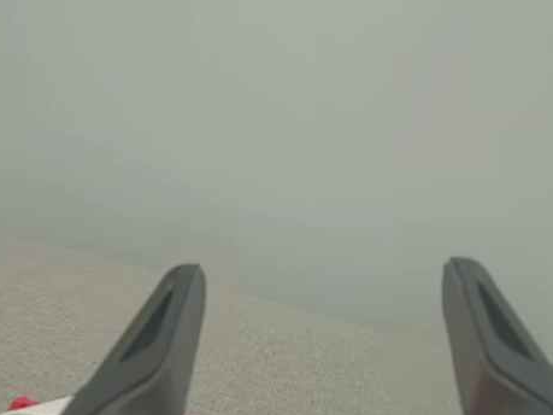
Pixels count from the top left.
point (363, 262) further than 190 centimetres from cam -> No.
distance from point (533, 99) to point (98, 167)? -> 62.6 centimetres.
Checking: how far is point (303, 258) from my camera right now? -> 85.5 centimetres.
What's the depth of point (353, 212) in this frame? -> 81.3 centimetres.
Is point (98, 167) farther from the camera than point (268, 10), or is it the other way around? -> Point (98, 167).
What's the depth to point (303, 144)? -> 81.4 centimetres.
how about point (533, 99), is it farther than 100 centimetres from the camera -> No.
